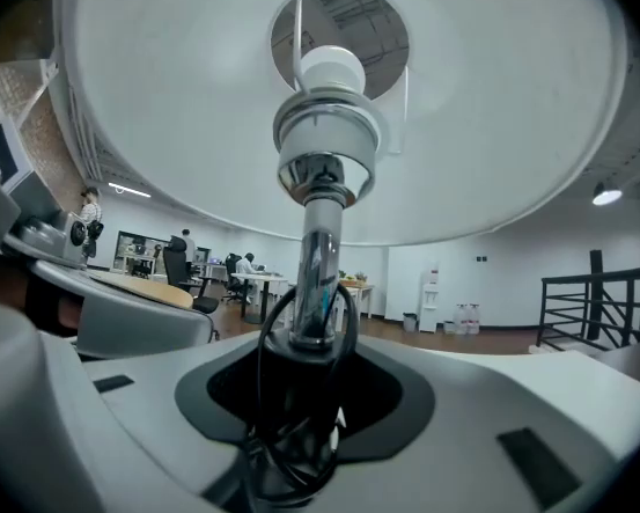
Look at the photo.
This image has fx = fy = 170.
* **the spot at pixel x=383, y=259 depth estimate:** 3.57 m.
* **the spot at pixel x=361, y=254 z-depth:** 3.81 m.
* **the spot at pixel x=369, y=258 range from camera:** 3.71 m.
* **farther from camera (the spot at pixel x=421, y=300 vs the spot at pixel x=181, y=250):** The spot at pixel x=421, y=300.
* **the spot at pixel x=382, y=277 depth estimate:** 3.55 m.
